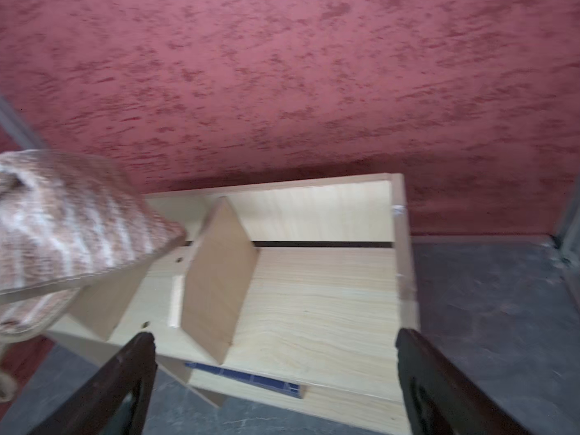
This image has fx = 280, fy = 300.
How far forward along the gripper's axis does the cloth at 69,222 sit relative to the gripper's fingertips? About 0.091m
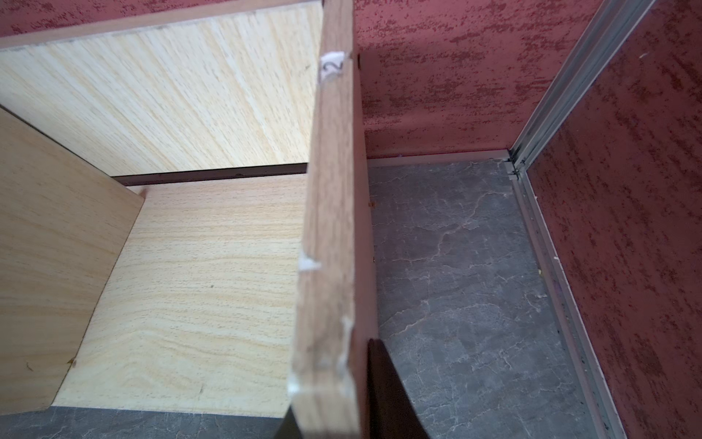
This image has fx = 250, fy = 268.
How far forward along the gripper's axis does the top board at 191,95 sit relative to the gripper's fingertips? About 0.078m
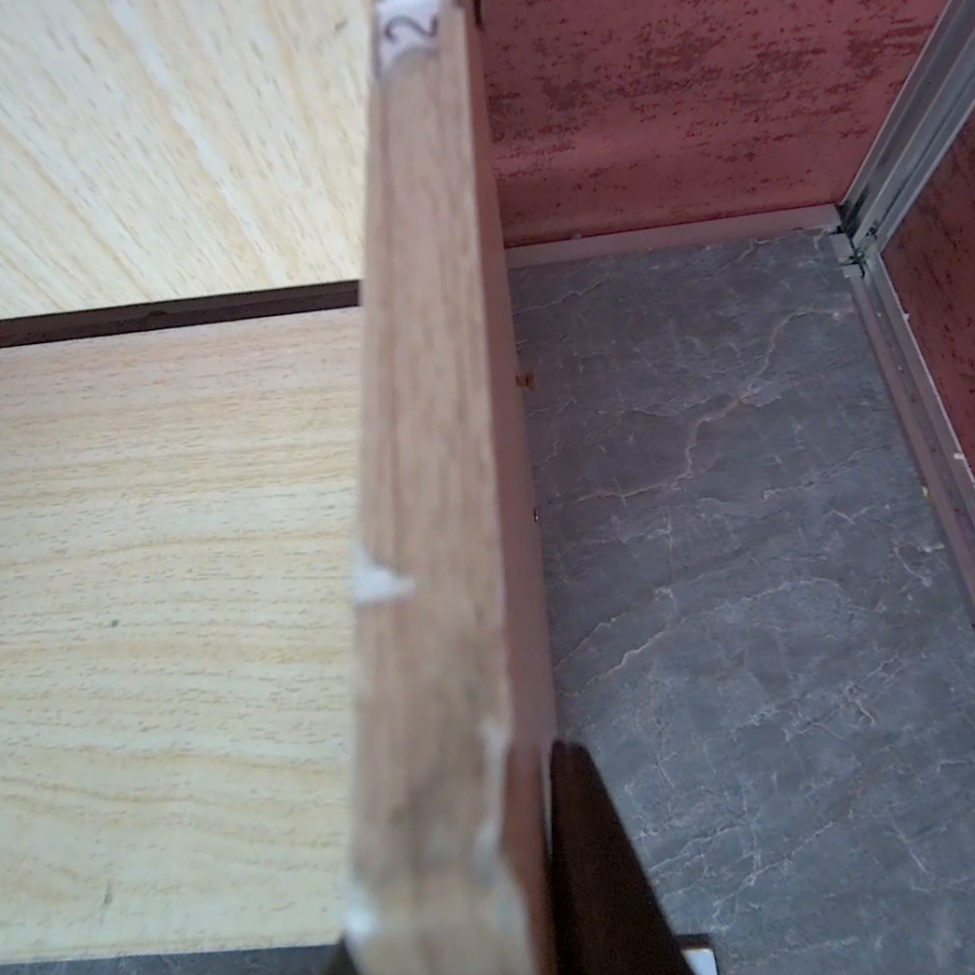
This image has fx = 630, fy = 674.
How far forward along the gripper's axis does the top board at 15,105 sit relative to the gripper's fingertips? About 0.067m
